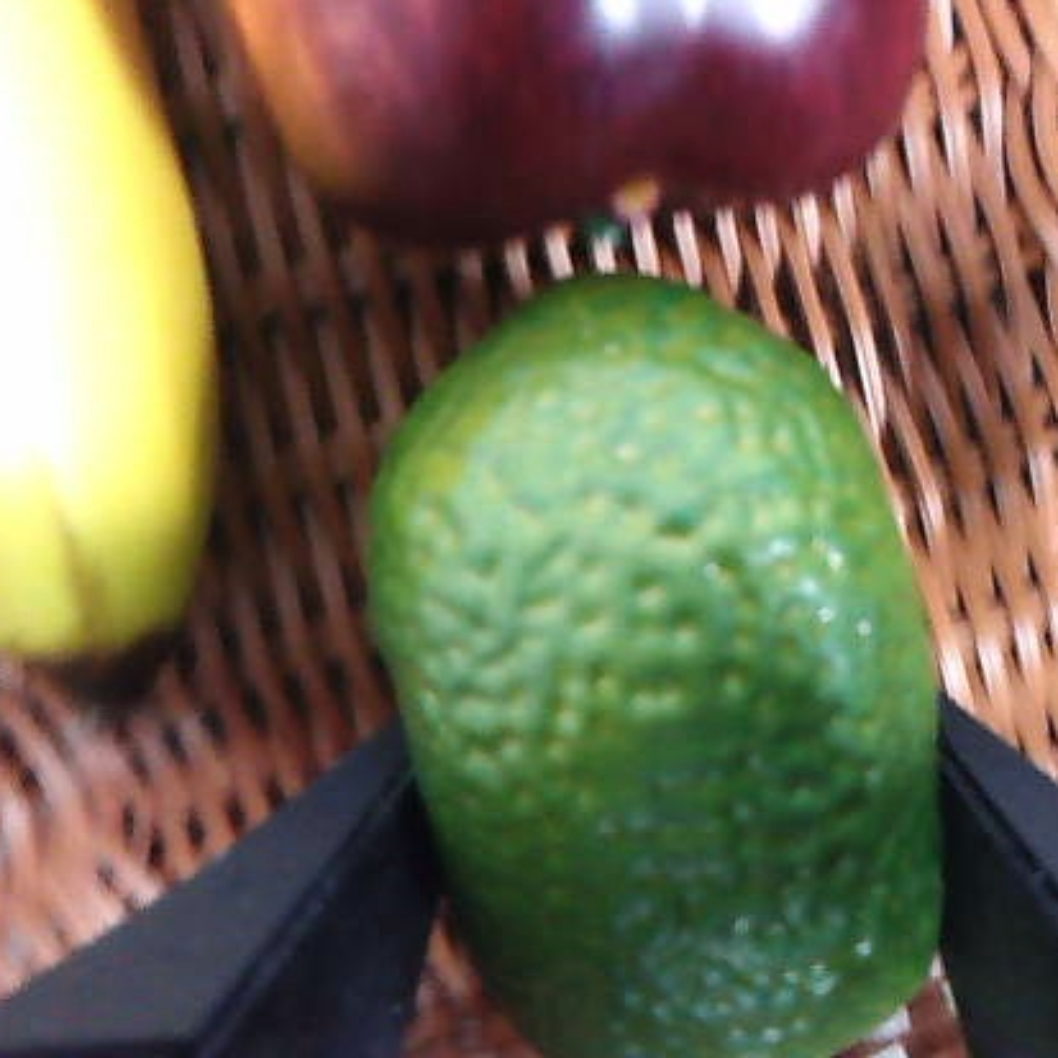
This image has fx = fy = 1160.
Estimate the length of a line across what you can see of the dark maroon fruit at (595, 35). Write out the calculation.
Actual size ≈ 5.8 cm
Edges: (242, 35), (923, 35)
Size in the image = 923 − 242 = 681 px
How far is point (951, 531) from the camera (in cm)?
15.7
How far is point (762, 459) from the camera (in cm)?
8.5
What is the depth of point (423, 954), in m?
0.108
